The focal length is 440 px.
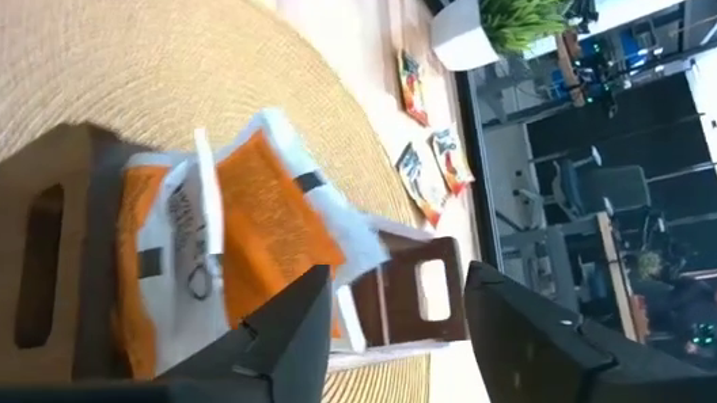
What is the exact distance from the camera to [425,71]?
533mm

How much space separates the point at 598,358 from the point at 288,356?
0.147 feet

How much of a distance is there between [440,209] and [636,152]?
414.2 cm

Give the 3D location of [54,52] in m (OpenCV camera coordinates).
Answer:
(-0.118, -0.058, 0.175)

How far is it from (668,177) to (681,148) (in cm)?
26.0

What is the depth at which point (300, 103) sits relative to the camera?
304 mm

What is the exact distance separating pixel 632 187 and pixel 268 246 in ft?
14.195

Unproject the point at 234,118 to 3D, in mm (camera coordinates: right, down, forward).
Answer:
(-69, -46, 247)

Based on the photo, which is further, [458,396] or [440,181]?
[440,181]

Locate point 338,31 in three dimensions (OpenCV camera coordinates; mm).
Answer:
(-16, -142, 375)

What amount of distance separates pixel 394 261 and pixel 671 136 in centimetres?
432.6

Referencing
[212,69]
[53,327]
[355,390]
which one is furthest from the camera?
[355,390]

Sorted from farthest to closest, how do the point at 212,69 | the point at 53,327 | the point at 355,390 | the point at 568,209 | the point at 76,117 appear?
the point at 568,209
the point at 355,390
the point at 212,69
the point at 76,117
the point at 53,327

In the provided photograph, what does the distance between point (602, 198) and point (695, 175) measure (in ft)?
2.315

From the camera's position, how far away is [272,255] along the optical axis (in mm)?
135

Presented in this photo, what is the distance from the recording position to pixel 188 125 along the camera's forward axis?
0.220m

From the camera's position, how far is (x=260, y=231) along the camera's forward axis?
0.137 metres

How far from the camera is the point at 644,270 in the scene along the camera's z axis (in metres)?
3.189

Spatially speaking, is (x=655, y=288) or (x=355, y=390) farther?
(x=655, y=288)

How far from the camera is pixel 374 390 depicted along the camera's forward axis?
29.7 centimetres

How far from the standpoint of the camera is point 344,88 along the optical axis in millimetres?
357

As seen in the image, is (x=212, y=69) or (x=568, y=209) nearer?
(x=212, y=69)

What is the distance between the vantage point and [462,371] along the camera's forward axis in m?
0.425
